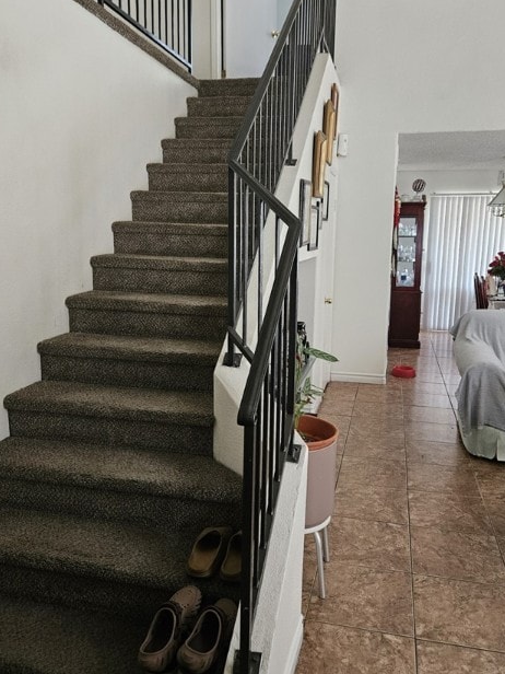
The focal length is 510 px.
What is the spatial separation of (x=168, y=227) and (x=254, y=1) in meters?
4.19

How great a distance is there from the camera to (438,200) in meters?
8.12

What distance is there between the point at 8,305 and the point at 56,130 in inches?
36.9

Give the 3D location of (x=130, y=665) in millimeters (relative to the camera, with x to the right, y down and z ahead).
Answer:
(-374, 1010, 1615)

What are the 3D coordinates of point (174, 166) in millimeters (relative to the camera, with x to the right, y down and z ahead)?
(-547, -1195, 3576)

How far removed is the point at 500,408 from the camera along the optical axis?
3.57 metres

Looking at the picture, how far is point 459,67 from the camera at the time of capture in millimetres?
4504

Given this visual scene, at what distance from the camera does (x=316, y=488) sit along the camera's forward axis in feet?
7.28

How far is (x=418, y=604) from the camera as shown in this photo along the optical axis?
2231 millimetres

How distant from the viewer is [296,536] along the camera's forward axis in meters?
1.81

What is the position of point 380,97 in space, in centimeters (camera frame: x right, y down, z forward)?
(123, -229, 479)

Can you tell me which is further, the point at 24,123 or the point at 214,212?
the point at 214,212

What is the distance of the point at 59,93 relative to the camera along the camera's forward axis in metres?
2.60

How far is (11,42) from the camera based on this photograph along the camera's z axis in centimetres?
225

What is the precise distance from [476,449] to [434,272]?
5.22m

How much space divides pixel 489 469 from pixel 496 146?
363 cm

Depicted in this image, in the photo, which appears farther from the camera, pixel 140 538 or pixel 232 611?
pixel 140 538

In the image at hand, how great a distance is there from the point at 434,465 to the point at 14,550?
2.75m

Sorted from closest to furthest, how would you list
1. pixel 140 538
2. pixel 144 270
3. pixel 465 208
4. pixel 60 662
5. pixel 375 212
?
pixel 60 662
pixel 140 538
pixel 144 270
pixel 375 212
pixel 465 208

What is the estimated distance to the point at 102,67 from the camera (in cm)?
296

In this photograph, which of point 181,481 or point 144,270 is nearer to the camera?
point 181,481

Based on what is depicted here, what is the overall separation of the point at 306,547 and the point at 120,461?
115cm

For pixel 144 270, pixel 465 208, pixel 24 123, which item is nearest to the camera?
pixel 24 123
